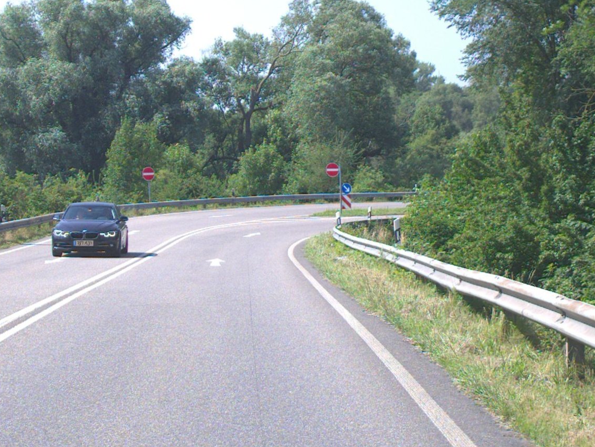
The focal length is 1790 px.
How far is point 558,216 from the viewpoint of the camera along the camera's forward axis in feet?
140

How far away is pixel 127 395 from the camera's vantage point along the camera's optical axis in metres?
13.6

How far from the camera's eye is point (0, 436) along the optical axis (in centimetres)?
1134

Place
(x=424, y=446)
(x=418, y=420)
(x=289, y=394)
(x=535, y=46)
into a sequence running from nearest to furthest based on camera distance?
(x=424, y=446)
(x=418, y=420)
(x=289, y=394)
(x=535, y=46)

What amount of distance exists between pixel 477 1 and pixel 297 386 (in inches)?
2197

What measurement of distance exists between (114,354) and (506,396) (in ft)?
17.2

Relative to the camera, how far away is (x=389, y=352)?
17634 millimetres

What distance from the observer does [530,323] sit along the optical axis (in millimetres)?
18768

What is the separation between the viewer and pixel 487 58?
69.4m

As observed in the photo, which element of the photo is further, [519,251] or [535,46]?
[535,46]

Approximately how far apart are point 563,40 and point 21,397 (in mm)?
58272

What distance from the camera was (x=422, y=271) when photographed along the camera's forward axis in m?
32.8

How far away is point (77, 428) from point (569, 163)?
1284 inches

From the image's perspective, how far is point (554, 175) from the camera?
143ft

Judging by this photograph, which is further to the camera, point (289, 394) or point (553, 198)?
point (553, 198)

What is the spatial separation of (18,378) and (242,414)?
2878 millimetres

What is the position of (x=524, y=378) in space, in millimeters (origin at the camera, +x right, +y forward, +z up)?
(1792, 14254, -1213)

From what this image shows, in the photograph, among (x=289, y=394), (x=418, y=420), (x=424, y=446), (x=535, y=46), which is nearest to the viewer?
(x=424, y=446)

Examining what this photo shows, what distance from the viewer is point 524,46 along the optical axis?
221 feet

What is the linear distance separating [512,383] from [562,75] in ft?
186

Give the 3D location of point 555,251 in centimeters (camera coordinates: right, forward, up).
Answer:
(622, 4340, -66)

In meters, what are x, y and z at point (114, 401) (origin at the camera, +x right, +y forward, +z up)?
(-1.35, 13.22, -1.31)

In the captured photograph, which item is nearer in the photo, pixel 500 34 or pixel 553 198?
pixel 553 198
